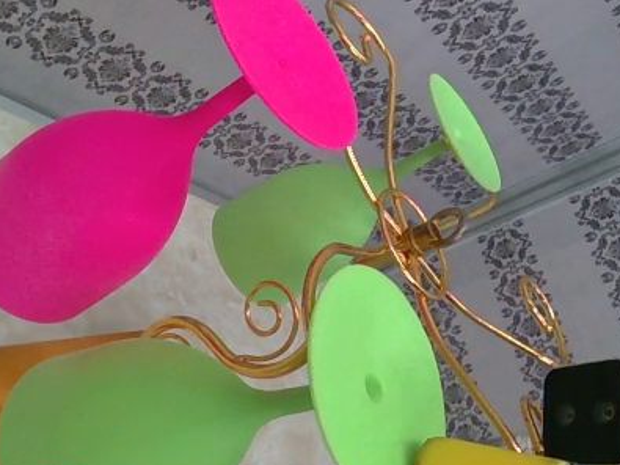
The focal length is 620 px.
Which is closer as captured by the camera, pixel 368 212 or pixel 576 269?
pixel 368 212

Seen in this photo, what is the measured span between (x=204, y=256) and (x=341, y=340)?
1.730 ft

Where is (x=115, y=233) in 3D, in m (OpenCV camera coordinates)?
(-0.079, 0.000, 0.244)

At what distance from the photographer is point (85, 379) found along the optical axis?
234mm

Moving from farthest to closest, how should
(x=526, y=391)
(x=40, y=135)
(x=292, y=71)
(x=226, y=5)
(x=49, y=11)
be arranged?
(x=526, y=391)
(x=49, y=11)
(x=40, y=135)
(x=292, y=71)
(x=226, y=5)

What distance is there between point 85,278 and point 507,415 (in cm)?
74.4

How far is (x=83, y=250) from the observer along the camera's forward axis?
0.246 meters

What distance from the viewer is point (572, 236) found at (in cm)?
88.6

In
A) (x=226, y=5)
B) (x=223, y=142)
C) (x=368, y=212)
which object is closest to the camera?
(x=226, y=5)

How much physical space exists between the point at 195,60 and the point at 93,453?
0.458 metres

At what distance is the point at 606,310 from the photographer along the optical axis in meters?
0.833

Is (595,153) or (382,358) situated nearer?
(382,358)

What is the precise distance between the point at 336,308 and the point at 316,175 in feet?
0.749

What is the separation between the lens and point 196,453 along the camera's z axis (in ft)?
0.709

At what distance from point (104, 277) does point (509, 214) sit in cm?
77.4

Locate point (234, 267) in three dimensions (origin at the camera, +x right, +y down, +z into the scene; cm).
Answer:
(-5.0, 2.3, 40.6)

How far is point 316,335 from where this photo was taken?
169mm

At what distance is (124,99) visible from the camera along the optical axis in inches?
24.47

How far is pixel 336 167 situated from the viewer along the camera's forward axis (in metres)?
0.408

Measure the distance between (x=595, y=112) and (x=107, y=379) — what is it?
0.744 metres

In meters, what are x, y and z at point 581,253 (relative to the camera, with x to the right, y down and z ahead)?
(0.358, 0.030, 0.873)

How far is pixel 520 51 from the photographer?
0.687 metres

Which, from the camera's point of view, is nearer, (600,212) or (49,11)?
(49,11)
